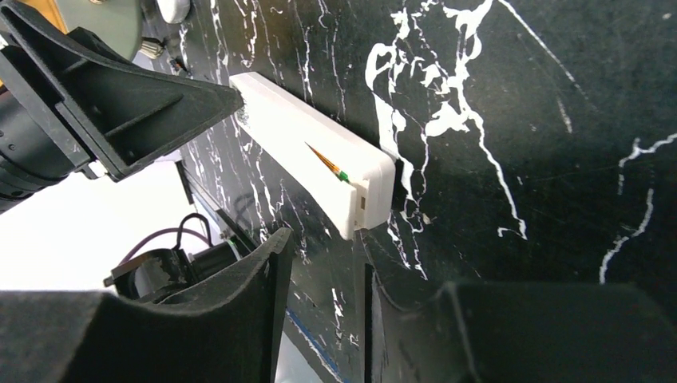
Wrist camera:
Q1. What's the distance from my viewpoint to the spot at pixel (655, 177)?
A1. Roughly 7.9 cm.

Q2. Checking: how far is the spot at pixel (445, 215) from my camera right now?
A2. Roughly 13.9 cm.

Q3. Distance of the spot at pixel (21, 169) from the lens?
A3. Roughly 20.3 cm.

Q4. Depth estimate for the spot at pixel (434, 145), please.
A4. 13.1 cm, roughly.

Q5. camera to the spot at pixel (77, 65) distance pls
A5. Estimated at 18.8 cm.

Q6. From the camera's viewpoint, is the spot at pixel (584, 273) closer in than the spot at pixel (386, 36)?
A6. yes

